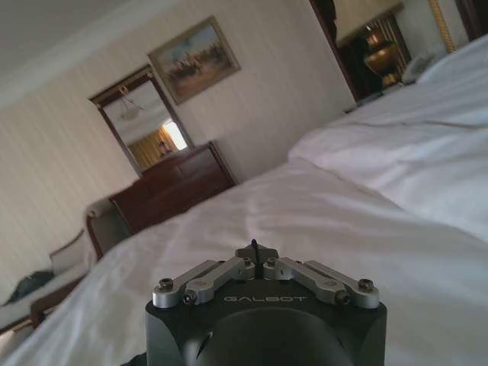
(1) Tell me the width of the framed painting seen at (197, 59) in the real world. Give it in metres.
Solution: Roughly 0.80 m.
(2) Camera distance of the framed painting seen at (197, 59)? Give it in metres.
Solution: Roughly 3.19 m.
